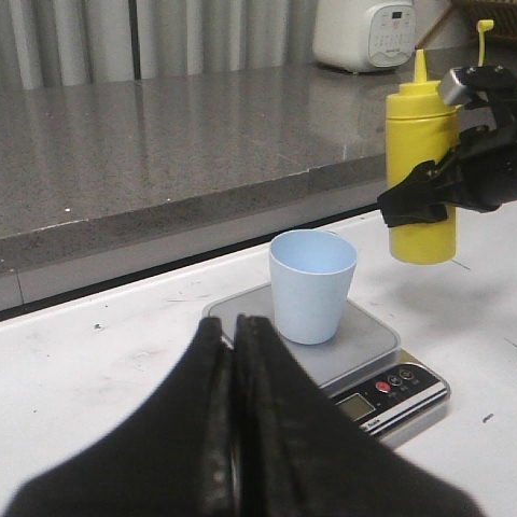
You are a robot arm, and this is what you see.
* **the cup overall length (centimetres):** 10
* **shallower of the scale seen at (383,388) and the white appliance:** scale
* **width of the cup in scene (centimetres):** 6
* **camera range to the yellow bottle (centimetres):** 47
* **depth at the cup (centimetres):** 48
